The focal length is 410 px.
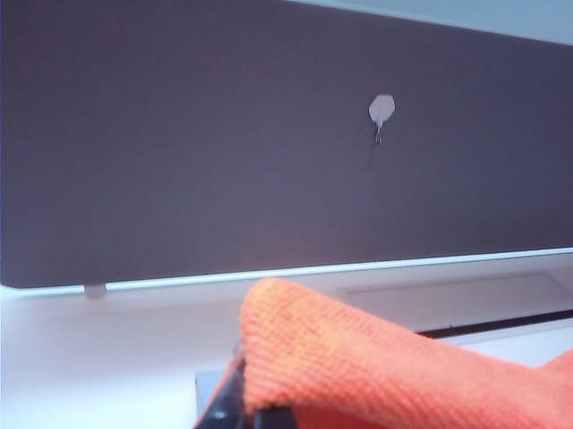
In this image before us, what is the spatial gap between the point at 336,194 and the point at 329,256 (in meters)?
0.102

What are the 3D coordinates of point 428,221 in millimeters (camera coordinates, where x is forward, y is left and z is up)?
(582, -192, -8)

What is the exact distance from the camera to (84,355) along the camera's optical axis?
425 millimetres

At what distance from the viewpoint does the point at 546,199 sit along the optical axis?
2.079ft

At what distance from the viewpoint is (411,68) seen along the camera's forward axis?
0.440 m

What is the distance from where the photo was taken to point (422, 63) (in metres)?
0.440

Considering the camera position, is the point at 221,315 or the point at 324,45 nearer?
the point at 324,45

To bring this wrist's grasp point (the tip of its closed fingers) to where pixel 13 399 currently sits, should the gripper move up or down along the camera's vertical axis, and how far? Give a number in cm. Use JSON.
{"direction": "down", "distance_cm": 13.3}

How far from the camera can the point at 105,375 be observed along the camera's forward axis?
16.16 inches

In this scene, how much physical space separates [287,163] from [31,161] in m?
0.250

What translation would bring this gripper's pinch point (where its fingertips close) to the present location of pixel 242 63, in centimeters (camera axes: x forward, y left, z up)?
(29.0, 4.0, 18.2)

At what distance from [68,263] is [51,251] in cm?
2.2

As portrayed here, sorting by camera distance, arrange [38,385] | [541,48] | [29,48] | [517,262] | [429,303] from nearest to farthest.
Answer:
1. [29,48]
2. [38,385]
3. [541,48]
4. [429,303]
5. [517,262]

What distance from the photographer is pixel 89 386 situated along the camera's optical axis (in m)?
0.398

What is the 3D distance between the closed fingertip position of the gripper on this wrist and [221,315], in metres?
0.420

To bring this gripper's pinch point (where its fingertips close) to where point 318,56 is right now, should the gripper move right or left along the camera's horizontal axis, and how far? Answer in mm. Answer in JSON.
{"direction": "right", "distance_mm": 33}

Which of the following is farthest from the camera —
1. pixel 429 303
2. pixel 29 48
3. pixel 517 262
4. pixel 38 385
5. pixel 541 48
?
pixel 517 262

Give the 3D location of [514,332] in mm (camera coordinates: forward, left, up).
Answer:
(554, -298, -158)

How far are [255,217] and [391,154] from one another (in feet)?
0.601

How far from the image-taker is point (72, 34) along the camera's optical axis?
33.1 cm

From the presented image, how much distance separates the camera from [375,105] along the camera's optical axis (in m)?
0.452

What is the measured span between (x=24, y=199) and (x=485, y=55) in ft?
1.665

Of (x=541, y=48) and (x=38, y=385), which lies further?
(x=541, y=48)

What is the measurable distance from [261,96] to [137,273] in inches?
10.09

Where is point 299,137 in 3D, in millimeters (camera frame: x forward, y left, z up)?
(447, -6, 86)

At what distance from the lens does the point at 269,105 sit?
0.416 metres

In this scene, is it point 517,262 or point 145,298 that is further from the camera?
point 517,262
